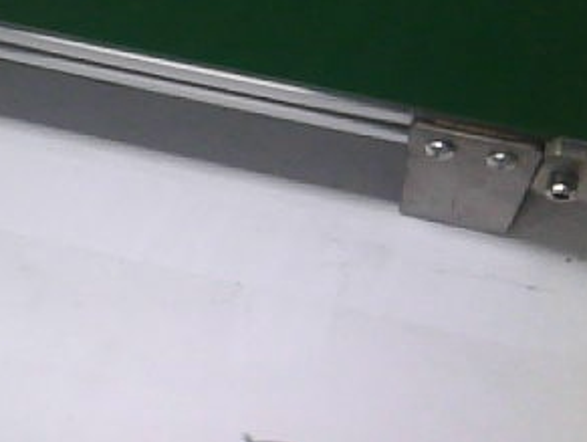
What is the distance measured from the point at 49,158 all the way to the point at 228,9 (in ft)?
0.325

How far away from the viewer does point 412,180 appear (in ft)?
0.938

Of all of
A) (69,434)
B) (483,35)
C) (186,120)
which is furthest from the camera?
(186,120)

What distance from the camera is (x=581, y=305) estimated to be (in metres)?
0.305

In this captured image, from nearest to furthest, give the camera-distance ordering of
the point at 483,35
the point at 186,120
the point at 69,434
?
the point at 483,35
the point at 69,434
the point at 186,120

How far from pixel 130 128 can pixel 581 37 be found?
0.490ft

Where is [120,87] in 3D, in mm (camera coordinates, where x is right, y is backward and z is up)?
(-59, -338, 45)

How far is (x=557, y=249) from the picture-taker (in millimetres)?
311

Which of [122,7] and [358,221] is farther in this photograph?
[358,221]

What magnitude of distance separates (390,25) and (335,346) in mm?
100

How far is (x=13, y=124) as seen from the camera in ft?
1.103

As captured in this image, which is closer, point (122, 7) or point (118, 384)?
point (122, 7)

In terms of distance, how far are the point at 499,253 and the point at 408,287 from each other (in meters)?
0.030

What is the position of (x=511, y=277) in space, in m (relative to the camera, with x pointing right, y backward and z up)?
(0.067, -0.309, -0.017)

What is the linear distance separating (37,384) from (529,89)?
171 millimetres

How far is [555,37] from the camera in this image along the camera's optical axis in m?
0.256

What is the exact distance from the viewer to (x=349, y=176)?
12.73 inches

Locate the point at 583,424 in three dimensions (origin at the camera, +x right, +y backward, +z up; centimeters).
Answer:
(8.4, -29.3, -5.9)

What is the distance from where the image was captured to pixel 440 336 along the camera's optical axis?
0.999 ft

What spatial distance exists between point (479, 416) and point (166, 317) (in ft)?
0.328

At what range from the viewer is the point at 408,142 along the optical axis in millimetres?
262

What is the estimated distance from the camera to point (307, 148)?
0.327 meters

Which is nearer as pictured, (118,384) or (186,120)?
(118,384)
